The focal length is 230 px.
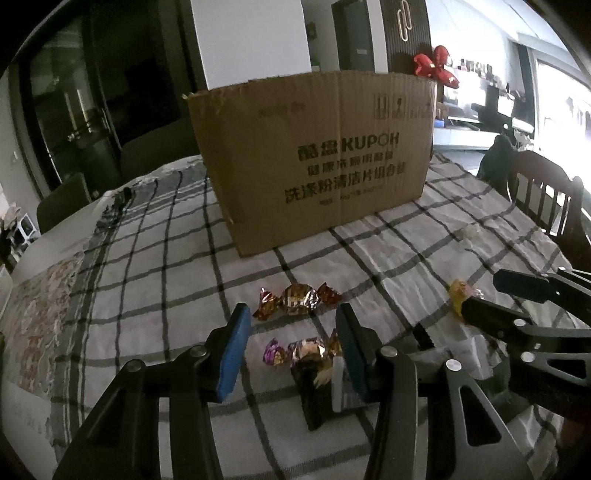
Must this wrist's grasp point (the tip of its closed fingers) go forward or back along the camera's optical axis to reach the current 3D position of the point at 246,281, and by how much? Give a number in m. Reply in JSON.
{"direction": "forward", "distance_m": 0.064}

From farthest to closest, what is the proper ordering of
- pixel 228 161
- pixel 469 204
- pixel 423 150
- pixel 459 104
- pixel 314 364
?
1. pixel 459 104
2. pixel 469 204
3. pixel 423 150
4. pixel 228 161
5. pixel 314 364

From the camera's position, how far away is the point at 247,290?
0.188 metres

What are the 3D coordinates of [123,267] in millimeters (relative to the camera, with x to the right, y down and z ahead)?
(-219, 21, 233)

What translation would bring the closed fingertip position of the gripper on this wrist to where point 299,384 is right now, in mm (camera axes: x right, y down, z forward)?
(4, 43, -15)

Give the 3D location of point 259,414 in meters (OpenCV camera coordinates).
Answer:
(-0.021, 0.101, 0.113)

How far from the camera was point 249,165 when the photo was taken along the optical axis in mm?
153

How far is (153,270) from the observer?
22.1 cm

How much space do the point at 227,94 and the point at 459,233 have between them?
25.2 cm

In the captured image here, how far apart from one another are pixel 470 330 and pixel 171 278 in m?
0.275

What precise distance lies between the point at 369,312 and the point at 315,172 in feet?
0.386

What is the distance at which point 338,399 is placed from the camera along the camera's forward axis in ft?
0.339

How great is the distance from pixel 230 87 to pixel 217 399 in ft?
0.527

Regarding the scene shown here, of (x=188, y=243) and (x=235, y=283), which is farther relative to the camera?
(x=188, y=243)

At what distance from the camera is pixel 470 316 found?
109 millimetres

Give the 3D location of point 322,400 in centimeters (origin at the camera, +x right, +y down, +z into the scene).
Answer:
(1.7, 8.4, 10.8)

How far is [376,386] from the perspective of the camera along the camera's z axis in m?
0.063

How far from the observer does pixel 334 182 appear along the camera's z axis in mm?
190

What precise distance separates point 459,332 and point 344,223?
0.505 ft

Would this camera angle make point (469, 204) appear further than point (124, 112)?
No

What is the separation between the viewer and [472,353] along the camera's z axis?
97 mm

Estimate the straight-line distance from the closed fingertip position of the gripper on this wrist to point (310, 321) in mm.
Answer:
36

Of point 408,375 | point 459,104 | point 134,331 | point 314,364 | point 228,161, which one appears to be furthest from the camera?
point 459,104

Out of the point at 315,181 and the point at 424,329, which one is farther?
the point at 315,181

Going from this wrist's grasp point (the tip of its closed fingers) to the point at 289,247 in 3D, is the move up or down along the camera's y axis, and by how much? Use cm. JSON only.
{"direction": "up", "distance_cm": 3.9}

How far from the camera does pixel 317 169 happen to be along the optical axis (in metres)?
0.175

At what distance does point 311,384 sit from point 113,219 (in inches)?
17.84
